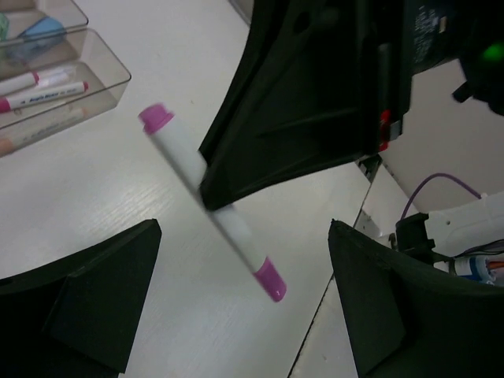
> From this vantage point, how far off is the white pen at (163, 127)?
Its depth is about 11.7 centimeters.
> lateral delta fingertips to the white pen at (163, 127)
For the white pen at (163, 127): 2.8 centimeters to the left.
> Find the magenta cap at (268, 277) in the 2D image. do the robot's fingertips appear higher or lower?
The robot's fingertips are higher in the 2D image.
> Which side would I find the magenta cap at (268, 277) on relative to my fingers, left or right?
right
